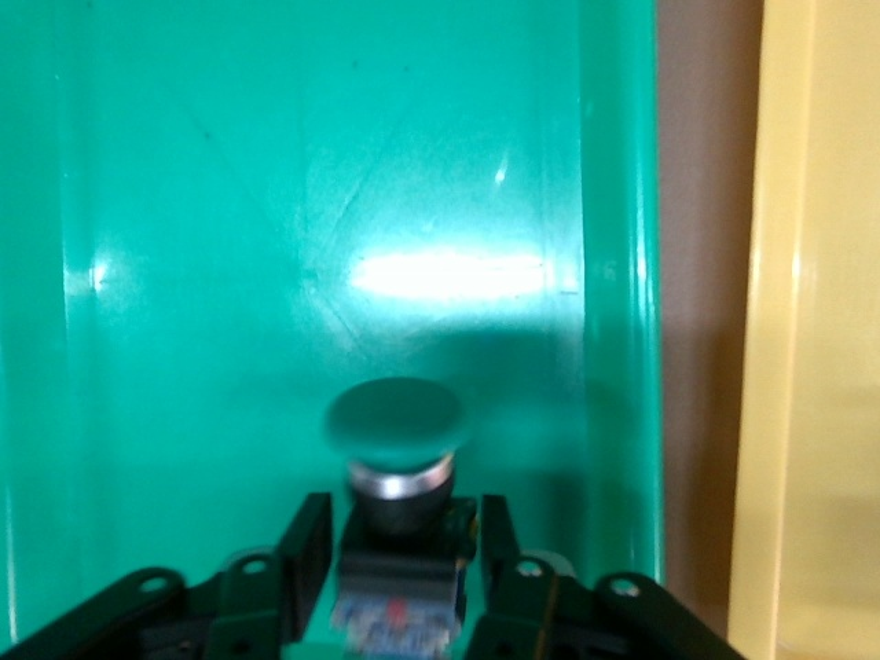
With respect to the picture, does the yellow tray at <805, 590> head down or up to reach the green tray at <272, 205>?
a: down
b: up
b
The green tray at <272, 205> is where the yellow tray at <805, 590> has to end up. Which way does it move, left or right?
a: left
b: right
a
